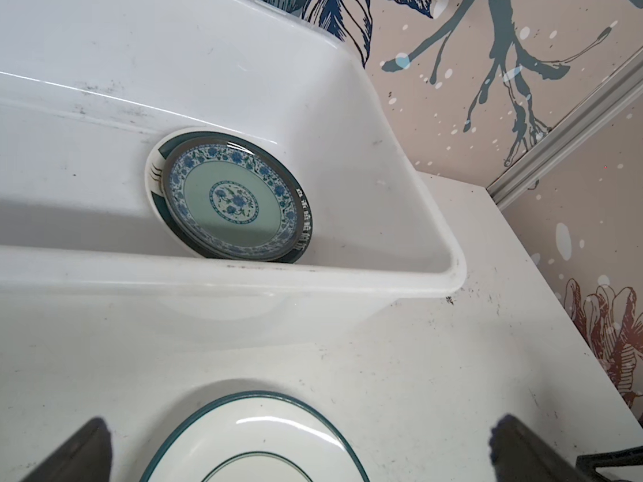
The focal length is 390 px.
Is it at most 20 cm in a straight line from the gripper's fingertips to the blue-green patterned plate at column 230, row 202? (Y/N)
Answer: N.
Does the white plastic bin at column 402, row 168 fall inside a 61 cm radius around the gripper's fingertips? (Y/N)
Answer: Y.
